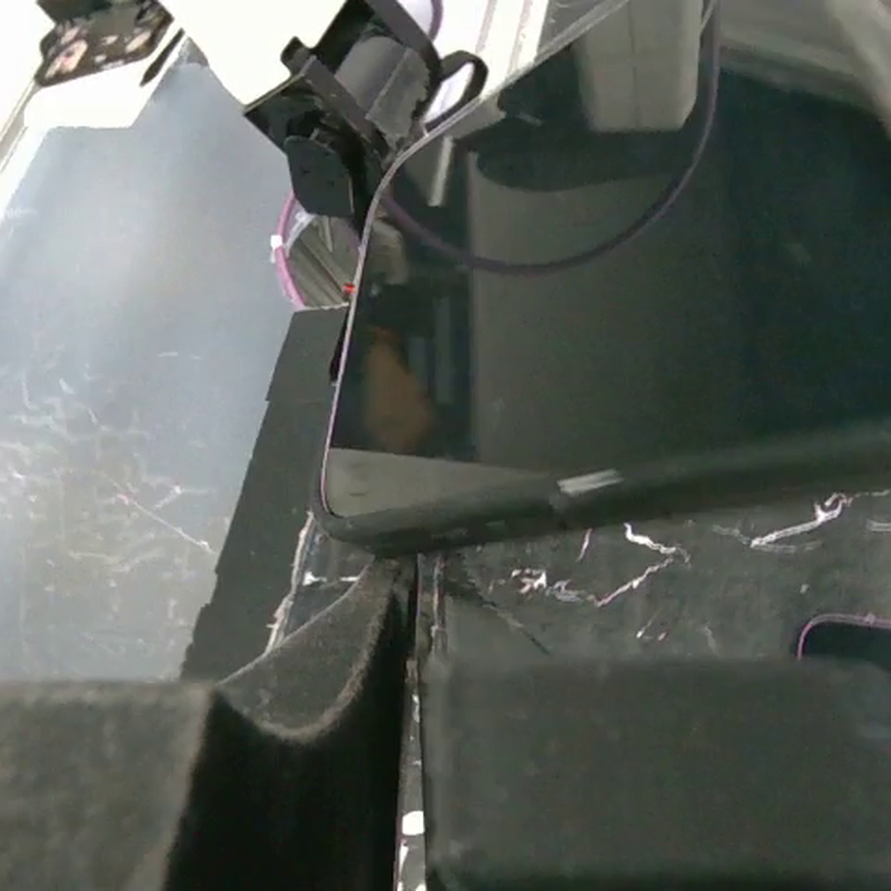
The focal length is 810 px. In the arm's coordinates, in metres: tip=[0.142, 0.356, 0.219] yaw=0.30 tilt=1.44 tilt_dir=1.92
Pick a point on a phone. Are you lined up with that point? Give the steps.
Phone: at (693, 316)
Where the gripper would land if lowered straight down: (624, 755)
Gap right in the image ≈ 0.055 m
Gap up in the image ≈ -0.009 m, ignoring height (the point only appears above the landing spot because of the viewpoint)
Image right, in the arm's axes = (cos(yaw), sin(yaw)) = (cos(0.30), sin(0.30)) = (0.955, 0.296)
Image up, in the arm's axes = (-sin(yaw), cos(yaw)) = (-0.296, 0.955)
Move = gap right × image right + gap up × image up = 0.055 × (0.955, 0.296) + (-0.009) × (-0.296, 0.955) = (0.055, 0.008) m
New position = tip + move = (0.142, 0.356) + (0.055, 0.008) = (0.197, 0.364) m
Length of the move = √(0.055² + 0.008²) = 0.056 m
Lined up (within 0.02 m)? 0.056 ≥ 0.02, so no
